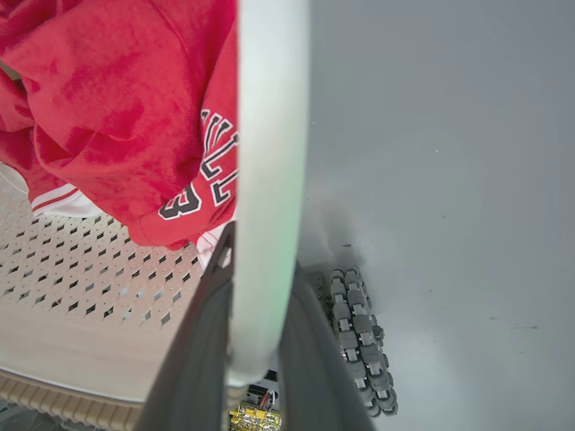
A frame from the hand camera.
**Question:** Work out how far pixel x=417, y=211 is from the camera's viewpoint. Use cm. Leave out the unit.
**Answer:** 45.8

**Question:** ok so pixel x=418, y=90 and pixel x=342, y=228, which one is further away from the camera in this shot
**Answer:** pixel x=342, y=228

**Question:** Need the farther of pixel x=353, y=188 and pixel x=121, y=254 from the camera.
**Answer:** pixel x=353, y=188

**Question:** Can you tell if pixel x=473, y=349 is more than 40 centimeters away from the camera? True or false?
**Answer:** True.

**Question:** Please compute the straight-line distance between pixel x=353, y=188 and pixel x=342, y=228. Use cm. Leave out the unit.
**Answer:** 6.9

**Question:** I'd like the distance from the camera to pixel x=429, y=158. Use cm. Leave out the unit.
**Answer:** 43.3

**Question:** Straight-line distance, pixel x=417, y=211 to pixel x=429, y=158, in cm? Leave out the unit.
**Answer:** 7.6

